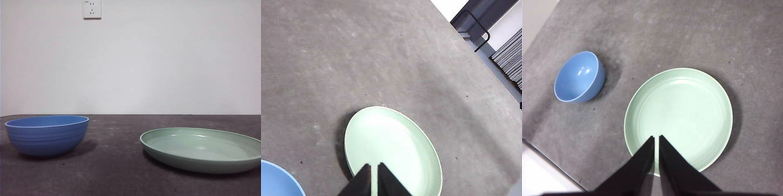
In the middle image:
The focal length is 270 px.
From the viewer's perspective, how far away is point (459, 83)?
0.833 m

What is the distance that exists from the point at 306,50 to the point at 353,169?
0.264m

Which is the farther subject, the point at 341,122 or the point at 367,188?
the point at 341,122

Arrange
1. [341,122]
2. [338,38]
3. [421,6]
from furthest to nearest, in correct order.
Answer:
[421,6]
[338,38]
[341,122]

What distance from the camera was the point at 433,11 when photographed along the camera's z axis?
1.096m

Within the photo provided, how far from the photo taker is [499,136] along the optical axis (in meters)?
0.766

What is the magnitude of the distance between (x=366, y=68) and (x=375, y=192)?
0.294 m

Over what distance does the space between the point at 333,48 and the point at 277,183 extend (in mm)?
348

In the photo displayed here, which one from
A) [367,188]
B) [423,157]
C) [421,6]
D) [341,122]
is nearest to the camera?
[367,188]

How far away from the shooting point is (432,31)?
0.961m

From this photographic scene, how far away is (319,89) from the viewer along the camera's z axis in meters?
0.491

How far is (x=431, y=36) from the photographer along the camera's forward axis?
0.925 m

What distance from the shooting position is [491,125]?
780mm

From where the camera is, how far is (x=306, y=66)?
50.8 centimetres

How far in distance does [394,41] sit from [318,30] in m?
0.238

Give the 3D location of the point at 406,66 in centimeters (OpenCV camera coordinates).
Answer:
(4.0, -8.1, 71.6)

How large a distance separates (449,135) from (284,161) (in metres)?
0.390

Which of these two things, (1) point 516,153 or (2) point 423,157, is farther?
(1) point 516,153

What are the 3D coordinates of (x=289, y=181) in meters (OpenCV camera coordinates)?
(-0.120, 0.098, 0.310)

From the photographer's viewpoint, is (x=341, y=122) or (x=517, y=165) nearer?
(x=341, y=122)

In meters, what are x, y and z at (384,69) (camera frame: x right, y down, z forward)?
(-0.017, -0.067, 0.651)

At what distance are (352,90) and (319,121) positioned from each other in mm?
120

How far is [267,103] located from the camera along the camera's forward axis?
40.9 centimetres
